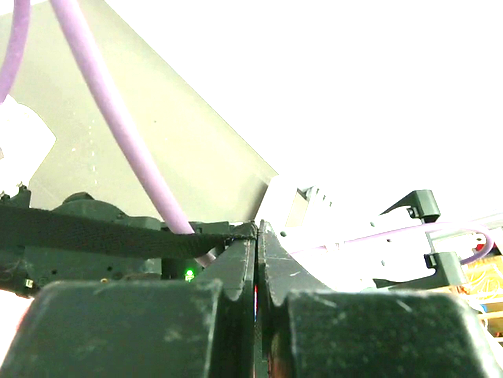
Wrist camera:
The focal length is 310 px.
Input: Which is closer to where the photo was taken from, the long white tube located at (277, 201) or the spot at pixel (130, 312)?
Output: the spot at pixel (130, 312)
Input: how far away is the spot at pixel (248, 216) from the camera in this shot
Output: 0.682 m
